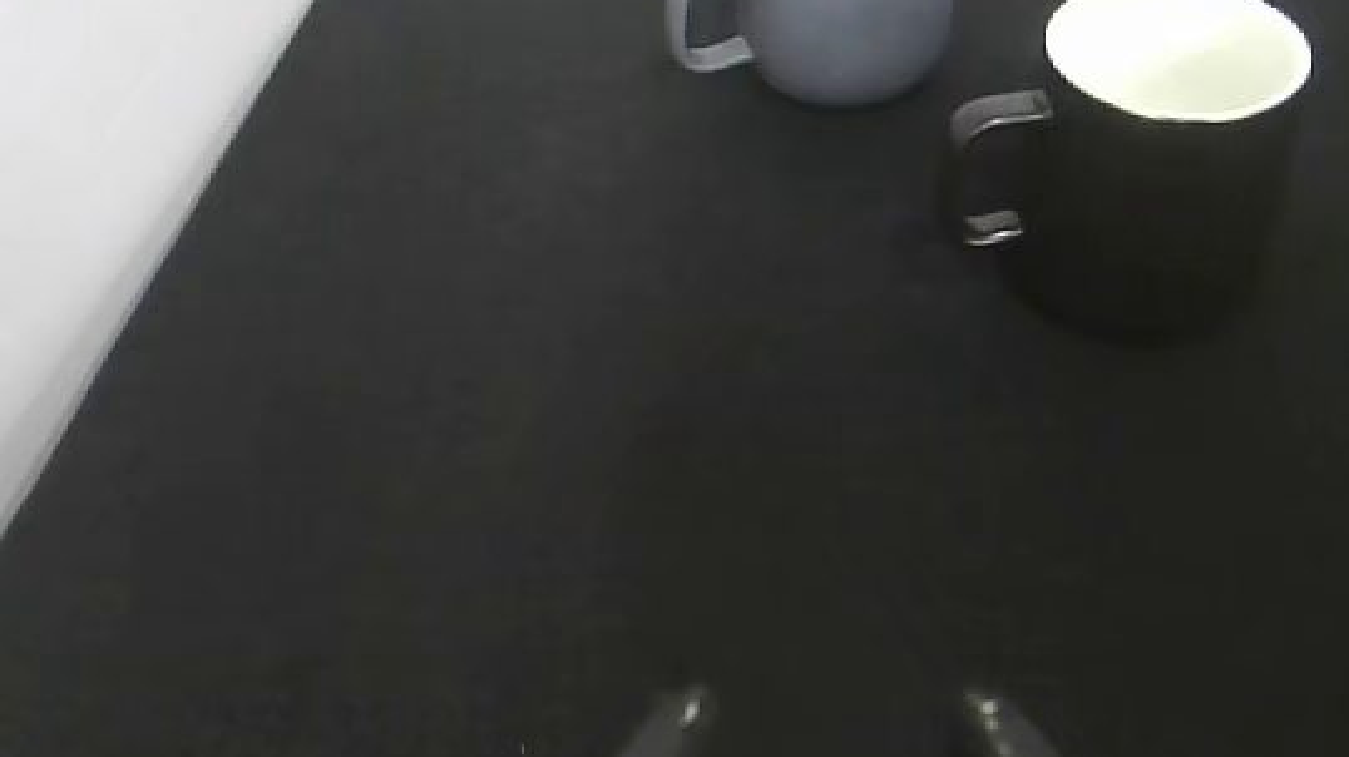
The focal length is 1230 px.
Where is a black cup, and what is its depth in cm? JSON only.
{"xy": [1162, 119], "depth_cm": 35.8}
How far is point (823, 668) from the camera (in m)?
0.328
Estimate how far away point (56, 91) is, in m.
0.427
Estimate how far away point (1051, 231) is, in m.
0.408
